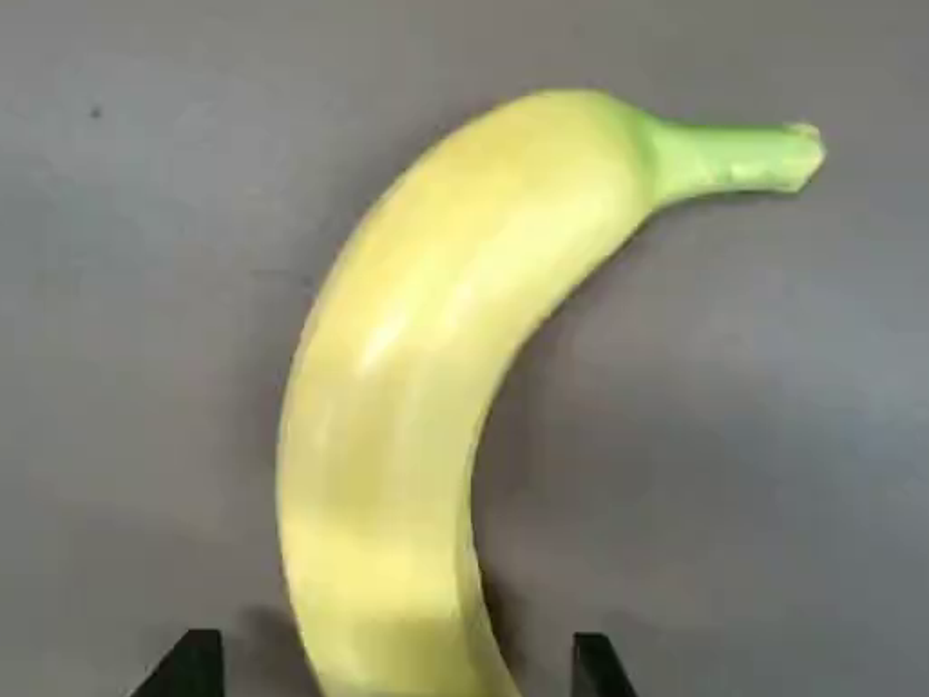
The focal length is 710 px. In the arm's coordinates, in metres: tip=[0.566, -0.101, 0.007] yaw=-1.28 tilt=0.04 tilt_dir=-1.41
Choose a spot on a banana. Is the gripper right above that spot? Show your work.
Banana: at (500, 219)
Where the gripper would land: (400, 652)
Error right in the image: about 0.020 m
Error up in the image: about 0.090 m
Image right, in the arm's axes = (cos(yaw), sin(yaw)) = (cos(-1.28), sin(-1.28)) = (0.287, -0.958)
Image up, in the arm's axes = (-sin(yaw), cos(yaw)) = (0.958, 0.287)
Move = error right * image right + error up * image up = 0.020 * (0.287, -0.958) + 0.090 * (0.958, 0.287) = (0.092, 0.007) m
Target = tip + move = (0.566, -0.101) + (0.092, 0.007) = (0.658, -0.094) m
Length of the move = sqrt(0.092^2 + 0.007^2) = 0.092 m
Lined up (within 0.02 m)? 0.092 >= 0.02, so no
